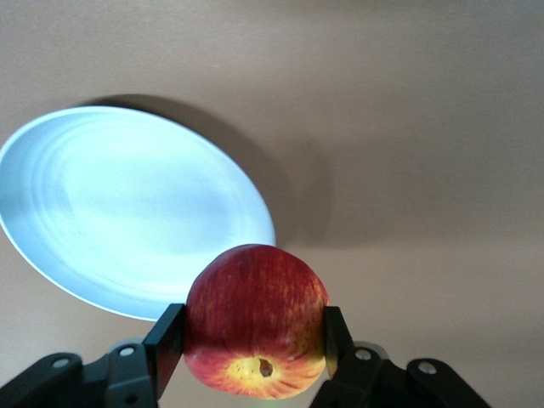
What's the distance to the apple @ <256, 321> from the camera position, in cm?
13.4
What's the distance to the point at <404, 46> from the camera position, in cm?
18.3
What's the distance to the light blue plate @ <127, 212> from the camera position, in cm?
25.6
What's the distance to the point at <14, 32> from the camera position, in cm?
18.7
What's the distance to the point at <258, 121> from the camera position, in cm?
21.2
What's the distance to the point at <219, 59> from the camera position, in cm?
19.1
